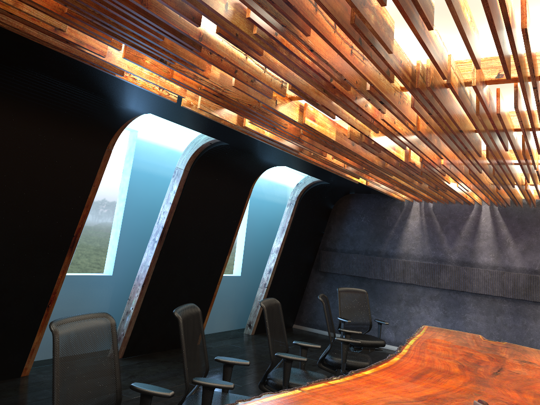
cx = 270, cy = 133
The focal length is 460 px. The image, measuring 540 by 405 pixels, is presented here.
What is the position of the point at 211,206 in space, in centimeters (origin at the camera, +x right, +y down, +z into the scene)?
(-91, 114, 717)

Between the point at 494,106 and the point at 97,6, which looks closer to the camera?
the point at 97,6

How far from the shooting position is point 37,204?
4.91 meters

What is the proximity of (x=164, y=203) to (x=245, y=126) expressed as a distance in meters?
2.45

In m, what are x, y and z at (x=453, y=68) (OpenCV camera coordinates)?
(1.24, -0.43, 3.12)

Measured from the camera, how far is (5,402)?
4466 millimetres

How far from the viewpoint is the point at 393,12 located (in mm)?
3490

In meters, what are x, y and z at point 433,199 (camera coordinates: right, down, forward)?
(3.23, 1.31, 9.12)

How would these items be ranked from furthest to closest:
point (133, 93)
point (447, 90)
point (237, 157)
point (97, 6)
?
point (237, 157) > point (133, 93) > point (447, 90) > point (97, 6)

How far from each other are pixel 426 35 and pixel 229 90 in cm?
179

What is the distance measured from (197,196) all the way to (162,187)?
1197 mm

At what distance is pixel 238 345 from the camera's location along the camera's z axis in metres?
8.02

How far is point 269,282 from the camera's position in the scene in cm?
914

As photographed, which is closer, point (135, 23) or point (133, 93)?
point (135, 23)

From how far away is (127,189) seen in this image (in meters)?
7.20

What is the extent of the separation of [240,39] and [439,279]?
7934 mm

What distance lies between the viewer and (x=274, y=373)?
4.41 meters

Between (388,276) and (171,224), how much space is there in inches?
201

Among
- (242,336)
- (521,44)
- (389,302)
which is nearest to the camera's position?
(521,44)

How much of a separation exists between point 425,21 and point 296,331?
899cm

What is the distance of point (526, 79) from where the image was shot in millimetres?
3091

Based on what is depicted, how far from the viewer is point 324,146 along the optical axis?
5503 millimetres

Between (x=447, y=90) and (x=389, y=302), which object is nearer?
(x=447, y=90)
